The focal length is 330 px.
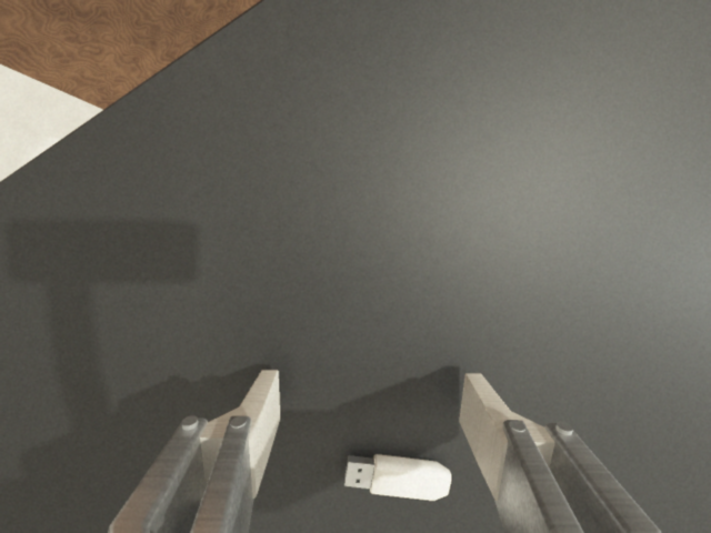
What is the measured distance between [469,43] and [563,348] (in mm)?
134

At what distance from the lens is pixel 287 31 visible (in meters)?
0.124

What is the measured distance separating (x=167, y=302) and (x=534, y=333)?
160 mm

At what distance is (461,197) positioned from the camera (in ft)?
0.445

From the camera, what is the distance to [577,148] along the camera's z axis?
0.134 m

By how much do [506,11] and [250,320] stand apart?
15.9 centimetres

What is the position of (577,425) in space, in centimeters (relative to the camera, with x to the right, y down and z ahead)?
(10.3, 7.4, 15.3)

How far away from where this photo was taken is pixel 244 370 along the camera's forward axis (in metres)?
0.144

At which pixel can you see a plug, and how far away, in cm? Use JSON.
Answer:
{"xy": [398, 476], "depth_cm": 14.5}

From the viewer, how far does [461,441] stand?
15.3cm

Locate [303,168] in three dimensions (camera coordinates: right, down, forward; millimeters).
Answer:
(-21, -39, 132)

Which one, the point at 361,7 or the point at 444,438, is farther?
the point at 444,438

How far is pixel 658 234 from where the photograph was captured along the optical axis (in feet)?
0.461

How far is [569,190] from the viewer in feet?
0.448

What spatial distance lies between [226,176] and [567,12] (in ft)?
0.480

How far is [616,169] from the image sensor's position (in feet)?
0.446

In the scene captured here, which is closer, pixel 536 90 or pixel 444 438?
pixel 536 90
